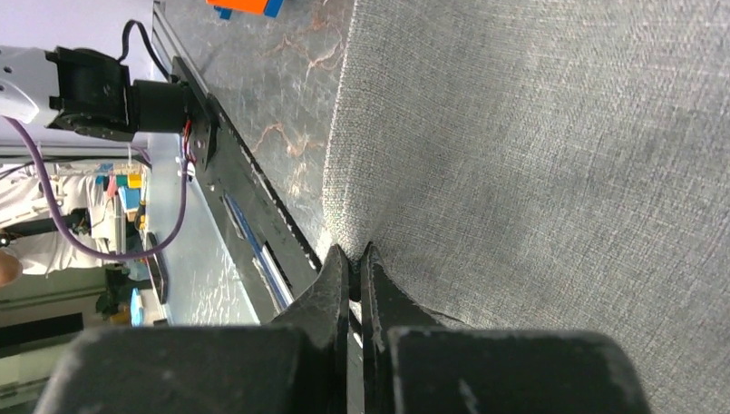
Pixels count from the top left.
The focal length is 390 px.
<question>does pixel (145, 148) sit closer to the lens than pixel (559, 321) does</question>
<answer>nope</answer>
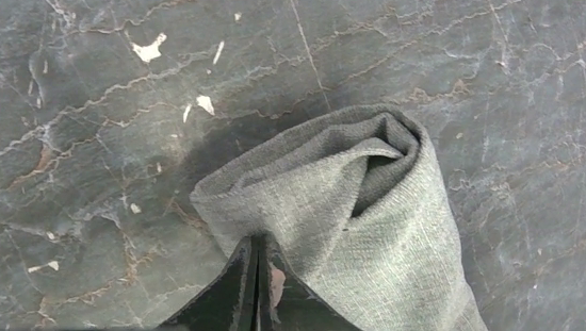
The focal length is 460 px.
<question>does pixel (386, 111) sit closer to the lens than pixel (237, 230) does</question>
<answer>nope</answer>
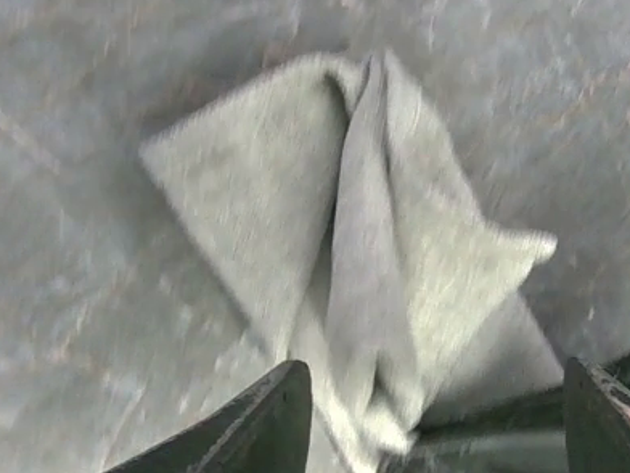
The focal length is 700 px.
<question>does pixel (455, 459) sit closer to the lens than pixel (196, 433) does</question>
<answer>nope</answer>
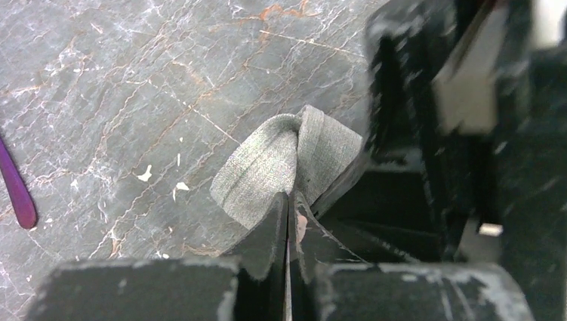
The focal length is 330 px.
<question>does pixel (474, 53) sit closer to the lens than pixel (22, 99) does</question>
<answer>yep</answer>
